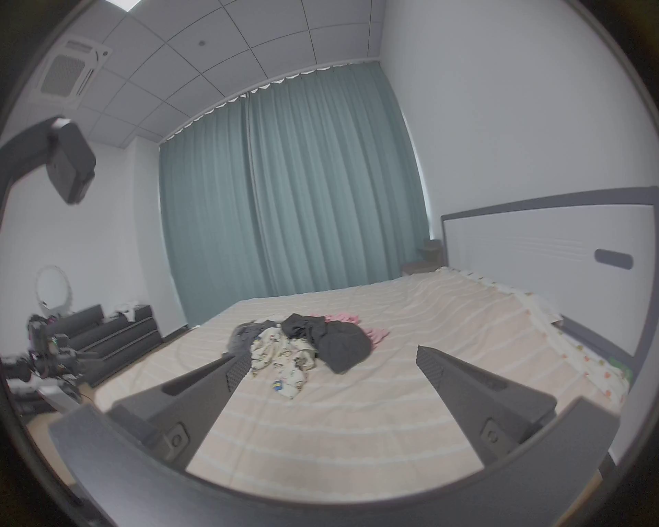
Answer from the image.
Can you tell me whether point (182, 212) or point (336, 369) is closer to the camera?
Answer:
point (336, 369)
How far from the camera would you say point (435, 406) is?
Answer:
0.28 meters
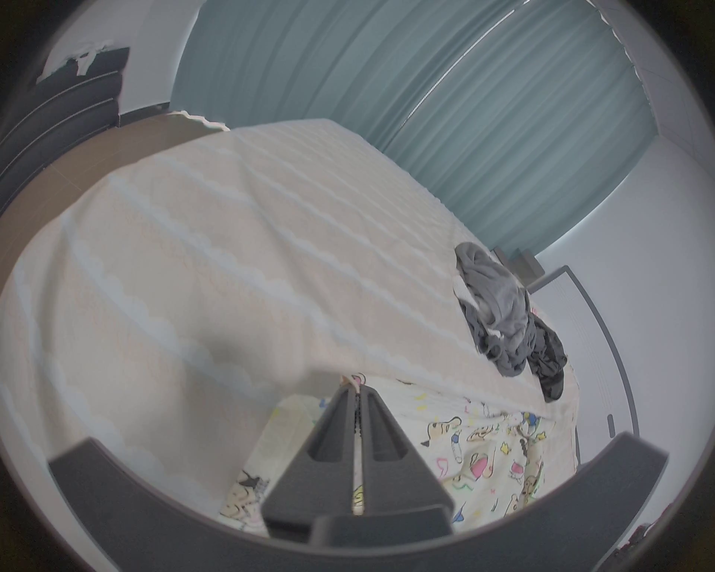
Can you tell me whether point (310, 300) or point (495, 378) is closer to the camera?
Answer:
point (310, 300)
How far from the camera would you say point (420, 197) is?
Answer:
0.71 meters
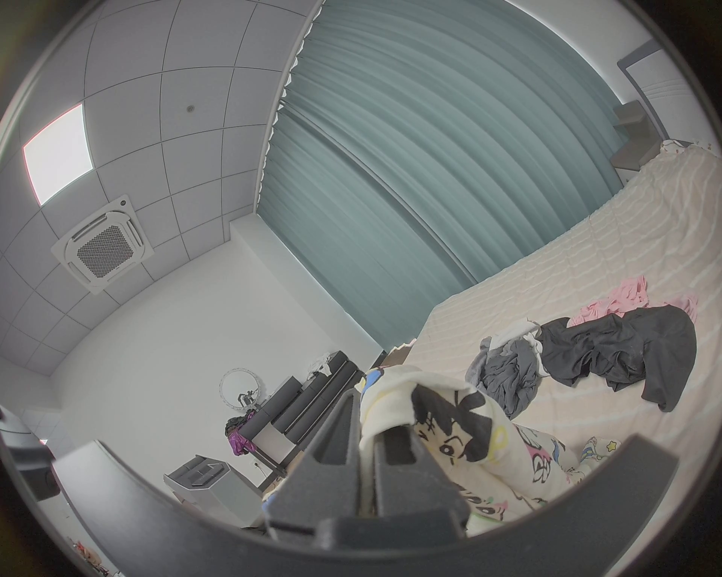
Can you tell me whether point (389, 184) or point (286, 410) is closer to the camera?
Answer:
point (389, 184)
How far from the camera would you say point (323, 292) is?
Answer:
2.66 meters
